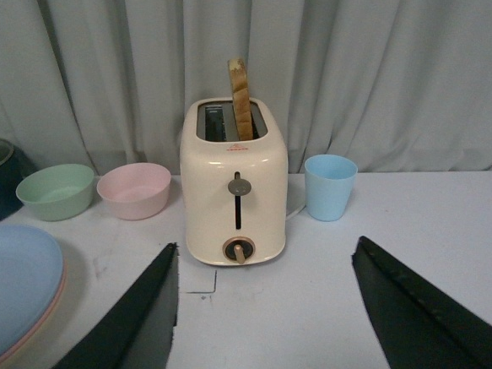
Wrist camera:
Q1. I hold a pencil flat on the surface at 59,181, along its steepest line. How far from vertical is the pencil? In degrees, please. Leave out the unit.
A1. 21

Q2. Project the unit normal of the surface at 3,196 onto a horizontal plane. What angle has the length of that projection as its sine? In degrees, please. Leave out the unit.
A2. 87

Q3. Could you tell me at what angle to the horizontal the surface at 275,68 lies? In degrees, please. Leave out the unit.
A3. 84

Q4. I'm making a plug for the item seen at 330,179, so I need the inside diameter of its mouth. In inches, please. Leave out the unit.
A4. 2.8

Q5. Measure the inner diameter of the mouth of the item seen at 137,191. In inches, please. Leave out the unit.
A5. 4.4

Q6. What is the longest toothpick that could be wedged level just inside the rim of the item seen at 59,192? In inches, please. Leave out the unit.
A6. 4.3

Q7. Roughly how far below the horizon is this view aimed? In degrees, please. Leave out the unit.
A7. 31

